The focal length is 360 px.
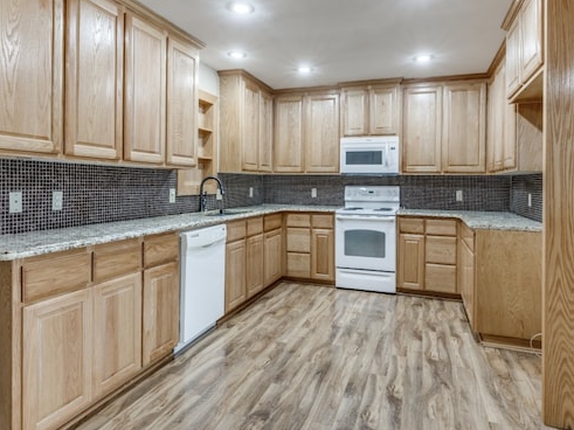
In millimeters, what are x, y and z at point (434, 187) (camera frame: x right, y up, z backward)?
(1832, 344, -4332)

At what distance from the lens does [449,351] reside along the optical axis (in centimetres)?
265

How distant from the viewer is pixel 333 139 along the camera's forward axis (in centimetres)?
440

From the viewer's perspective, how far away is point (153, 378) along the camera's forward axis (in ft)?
7.90

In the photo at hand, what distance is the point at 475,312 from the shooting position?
2757 mm

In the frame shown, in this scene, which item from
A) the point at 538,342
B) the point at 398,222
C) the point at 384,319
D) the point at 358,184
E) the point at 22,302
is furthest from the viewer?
the point at 358,184

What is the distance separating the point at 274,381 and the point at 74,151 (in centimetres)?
179

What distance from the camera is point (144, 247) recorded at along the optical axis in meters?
2.30

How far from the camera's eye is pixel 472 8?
2.29 meters

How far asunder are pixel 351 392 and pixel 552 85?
6.54 ft

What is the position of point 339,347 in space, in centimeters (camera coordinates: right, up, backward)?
(40, -98, -275)

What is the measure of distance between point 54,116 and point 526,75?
2709mm

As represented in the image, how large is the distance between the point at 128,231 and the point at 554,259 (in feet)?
7.57

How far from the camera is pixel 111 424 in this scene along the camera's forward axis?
1972 mm

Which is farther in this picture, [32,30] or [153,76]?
[153,76]

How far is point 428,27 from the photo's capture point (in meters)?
2.61

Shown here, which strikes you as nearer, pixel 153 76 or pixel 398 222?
pixel 153 76

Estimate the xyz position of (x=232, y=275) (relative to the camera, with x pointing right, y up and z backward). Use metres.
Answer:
(-0.49, -0.53, -3.34)

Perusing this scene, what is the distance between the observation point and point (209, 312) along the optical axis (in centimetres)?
298

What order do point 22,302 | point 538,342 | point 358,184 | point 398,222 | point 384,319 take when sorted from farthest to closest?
1. point 358,184
2. point 398,222
3. point 384,319
4. point 538,342
5. point 22,302

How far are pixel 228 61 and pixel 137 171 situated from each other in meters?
1.48

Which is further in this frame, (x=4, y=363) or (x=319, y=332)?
(x=319, y=332)

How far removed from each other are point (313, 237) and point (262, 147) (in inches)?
50.2
